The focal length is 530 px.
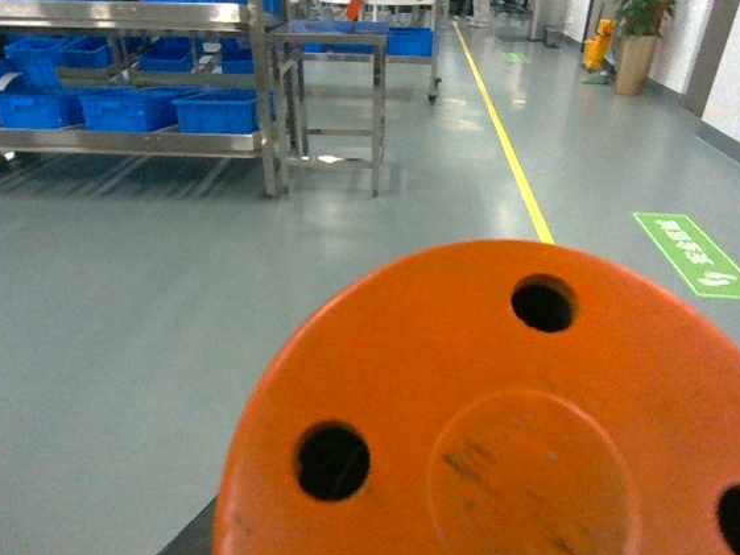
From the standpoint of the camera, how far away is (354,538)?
2.55 inches

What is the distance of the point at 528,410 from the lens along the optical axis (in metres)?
0.070

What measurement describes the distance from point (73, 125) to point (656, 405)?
3.033 meters

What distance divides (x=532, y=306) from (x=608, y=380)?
20 mm

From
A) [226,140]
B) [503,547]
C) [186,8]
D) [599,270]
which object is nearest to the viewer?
[503,547]

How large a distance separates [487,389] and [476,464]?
1.0 cm

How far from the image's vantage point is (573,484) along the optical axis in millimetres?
65

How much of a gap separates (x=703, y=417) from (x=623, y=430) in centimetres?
1.1

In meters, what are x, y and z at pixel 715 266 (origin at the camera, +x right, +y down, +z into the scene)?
(1.445, -0.044, 2.179)

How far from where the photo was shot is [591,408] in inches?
2.75

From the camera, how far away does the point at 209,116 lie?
2.446 m

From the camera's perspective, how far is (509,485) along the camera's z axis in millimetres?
66

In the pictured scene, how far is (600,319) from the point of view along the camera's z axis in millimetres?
77

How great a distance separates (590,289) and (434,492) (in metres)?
0.039

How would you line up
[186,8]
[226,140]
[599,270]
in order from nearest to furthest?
[599,270] → [186,8] → [226,140]

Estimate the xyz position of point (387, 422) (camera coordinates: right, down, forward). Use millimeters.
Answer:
(2, 20, 72)

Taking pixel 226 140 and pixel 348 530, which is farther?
pixel 226 140

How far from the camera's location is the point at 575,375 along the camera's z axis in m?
0.073

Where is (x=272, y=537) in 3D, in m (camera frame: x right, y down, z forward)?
(-0.012, 0.032, 0.066)

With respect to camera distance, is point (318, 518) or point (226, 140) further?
point (226, 140)

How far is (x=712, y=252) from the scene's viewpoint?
2.296 m

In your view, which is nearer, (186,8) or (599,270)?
(599,270)

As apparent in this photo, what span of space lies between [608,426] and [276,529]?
1.76 inches
